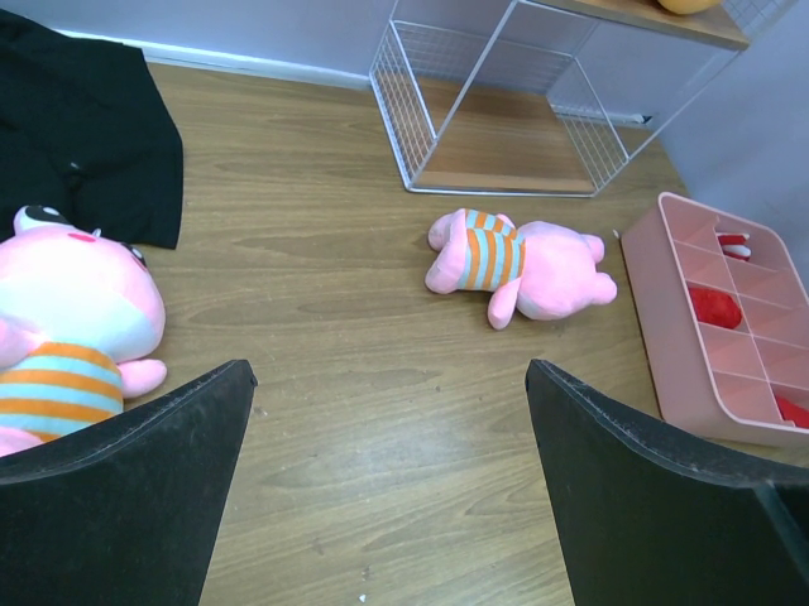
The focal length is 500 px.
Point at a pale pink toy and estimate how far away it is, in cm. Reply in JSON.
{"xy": [537, 265], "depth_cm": 50.6}
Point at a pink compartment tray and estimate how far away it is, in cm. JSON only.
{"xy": [703, 366], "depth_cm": 52.2}
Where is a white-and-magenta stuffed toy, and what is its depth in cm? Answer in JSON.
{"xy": [82, 314], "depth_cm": 31.7}
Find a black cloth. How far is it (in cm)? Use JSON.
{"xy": [91, 144], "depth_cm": 44.6}
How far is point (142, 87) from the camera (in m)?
0.503
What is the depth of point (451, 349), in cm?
50.7
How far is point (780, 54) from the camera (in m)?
0.737
